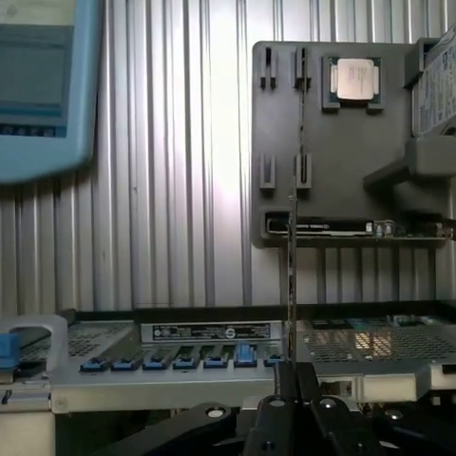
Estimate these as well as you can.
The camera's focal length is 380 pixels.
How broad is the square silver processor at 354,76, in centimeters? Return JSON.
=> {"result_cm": 4.9}
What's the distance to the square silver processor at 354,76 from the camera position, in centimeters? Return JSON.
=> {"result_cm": 38.0}
